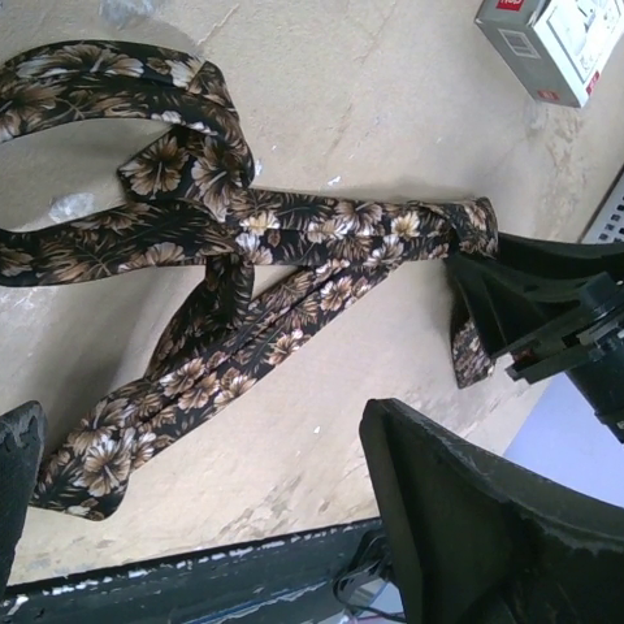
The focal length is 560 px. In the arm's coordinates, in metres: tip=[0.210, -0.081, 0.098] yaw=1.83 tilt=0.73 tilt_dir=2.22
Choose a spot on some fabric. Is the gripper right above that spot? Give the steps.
Fabric: pixel (195, 217)
Spot straight below the gripper: (65, 281)
Gap right in the picture ≈ 0.026 m
Gap up in the picture ≈ 0.035 m
Picture right, in the arm's axes = (cos(yaw), sin(yaw)) = (cos(1.83), sin(1.83)) = (-0.256, 0.967)
Picture up, in the arm's axes = (-sin(yaw), cos(yaw)) = (-0.967, -0.256)
Move = gap right · picture right + gap up · picture up = 0.026 · (-0.256, 0.967) + 0.035 · (-0.967, -0.256) = (-0.041, 0.016) m
Goal = tip + move = (0.210, -0.081) + (-0.041, 0.016) = (0.169, -0.065) m
Distance to move = √((-0.041)² + 0.016²) = 0.044 m
Lined up (within 0.02 m)? 0.044 ≥ 0.02, so no
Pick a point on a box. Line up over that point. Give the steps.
Box: pixel (554, 38)
Spot straight below the gripper: (65, 281)
Gap right in the picture ≈ 0.260 m
Gap up in the picture ≈ 0.069 m
Picture right, in the arm's axes = (cos(yaw), sin(yaw)) = (cos(1.83), sin(1.83)) = (-0.256, 0.967)
Picture up, in the arm's axes = (-sin(yaw), cos(yaw)) = (-0.967, -0.256)
Move = gap right · picture right + gap up · picture up = 0.260 · (-0.256, 0.967) + 0.069 · (-0.967, -0.256) = (-0.133, 0.234) m
Goal = tip + move = (0.210, -0.081) + (-0.133, 0.234) = (0.077, 0.153) m
Distance to move = √((-0.133)² + 0.234²) = 0.269 m
Already lined up (within 0.02 m)? 0.269 ≥ 0.02, so no
